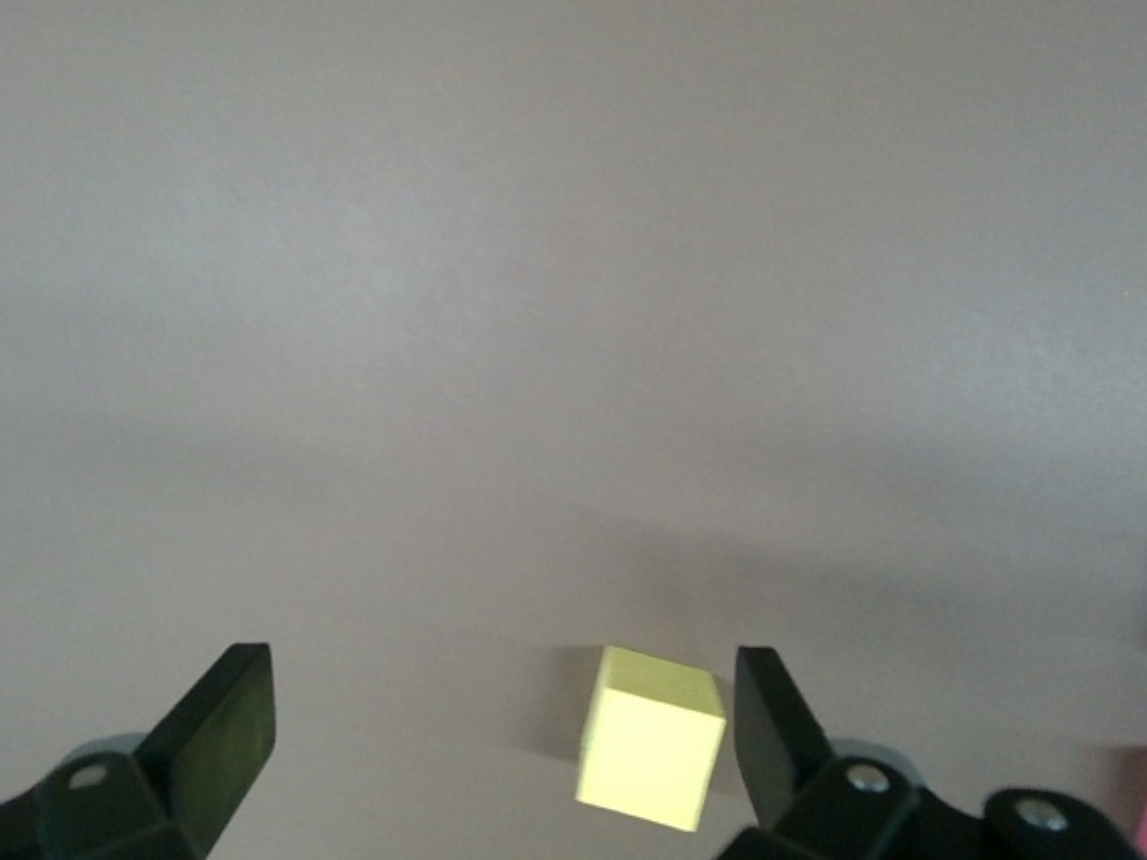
### gripper aperture needed for the block at pixel <656, 721> in cm?
6.6

### What's the z-distance of the block at pixel <656, 721> from the camera in cm?
39.3

